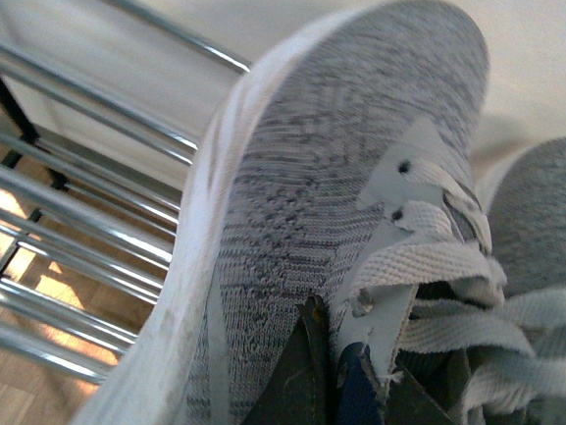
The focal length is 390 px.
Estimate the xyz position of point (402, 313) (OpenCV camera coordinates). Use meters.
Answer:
(0.022, 0.018, 0.070)

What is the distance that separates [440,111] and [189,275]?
3.67 inches

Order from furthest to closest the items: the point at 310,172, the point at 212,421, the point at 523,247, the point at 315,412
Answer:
the point at 523,247 > the point at 310,172 > the point at 212,421 > the point at 315,412

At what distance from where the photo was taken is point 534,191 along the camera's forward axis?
17.4cm

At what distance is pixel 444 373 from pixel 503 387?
0.041 feet

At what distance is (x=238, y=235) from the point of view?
0.104m

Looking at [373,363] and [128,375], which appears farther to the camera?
[128,375]

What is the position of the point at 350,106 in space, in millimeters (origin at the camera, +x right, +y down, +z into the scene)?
(21, -33, 122)

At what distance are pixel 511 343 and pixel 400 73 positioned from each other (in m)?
0.088

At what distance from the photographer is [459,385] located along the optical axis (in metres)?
0.084

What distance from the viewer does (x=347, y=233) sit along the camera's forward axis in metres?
0.102

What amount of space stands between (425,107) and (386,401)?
0.312 ft

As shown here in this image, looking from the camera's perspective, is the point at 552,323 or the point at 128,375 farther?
the point at 128,375

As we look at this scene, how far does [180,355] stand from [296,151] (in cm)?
6.4

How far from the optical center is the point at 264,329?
95mm

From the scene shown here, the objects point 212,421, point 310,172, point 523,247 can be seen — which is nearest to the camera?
point 212,421

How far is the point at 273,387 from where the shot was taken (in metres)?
0.065

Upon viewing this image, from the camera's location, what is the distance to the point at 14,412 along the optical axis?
628 mm

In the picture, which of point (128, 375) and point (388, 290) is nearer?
point (388, 290)

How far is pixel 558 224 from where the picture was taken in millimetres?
164

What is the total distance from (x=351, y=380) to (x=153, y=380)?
0.050m

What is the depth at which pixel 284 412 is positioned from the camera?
0.196 ft

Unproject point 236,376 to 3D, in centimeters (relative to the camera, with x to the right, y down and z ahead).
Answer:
(-1.1, 3.8, 9.0)
